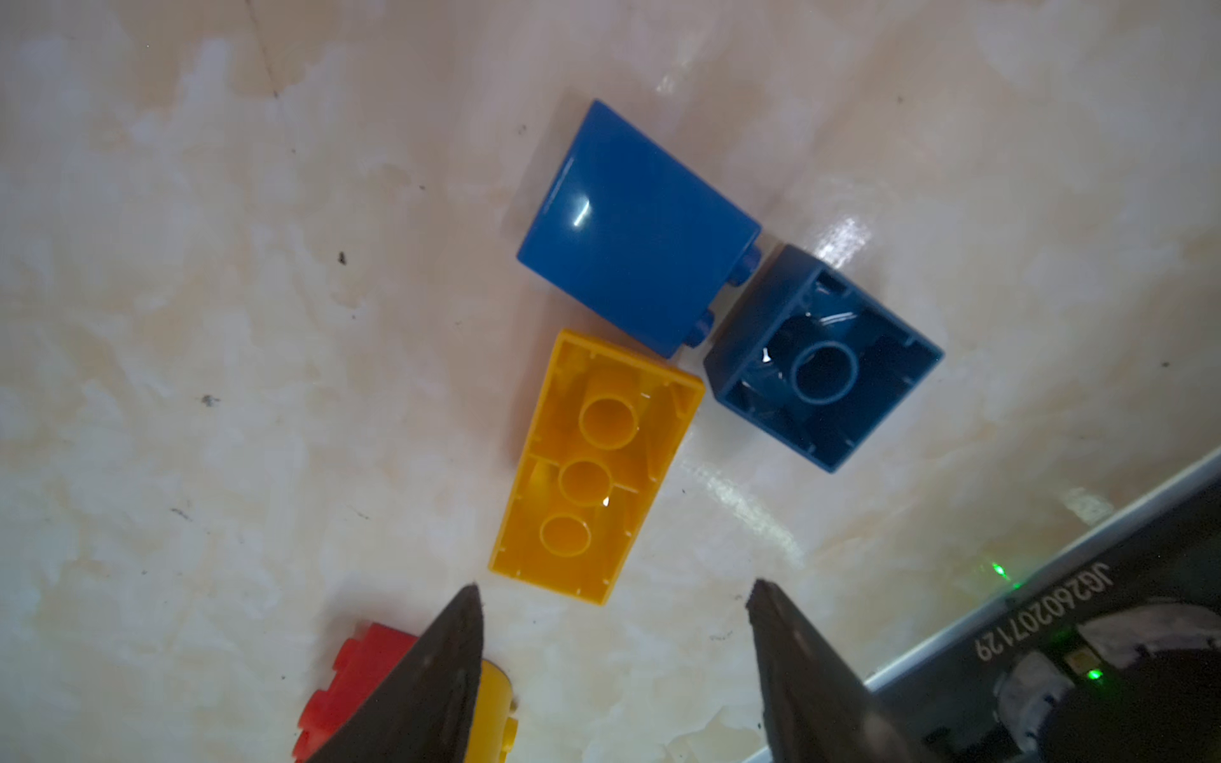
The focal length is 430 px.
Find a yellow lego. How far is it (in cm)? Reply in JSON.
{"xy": [617, 404], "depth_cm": 9.7}
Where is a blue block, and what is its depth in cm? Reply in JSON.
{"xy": [816, 361], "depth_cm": 9.0}
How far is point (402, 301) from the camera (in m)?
0.11
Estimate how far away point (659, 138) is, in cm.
9.1
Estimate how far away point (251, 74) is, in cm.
8.9
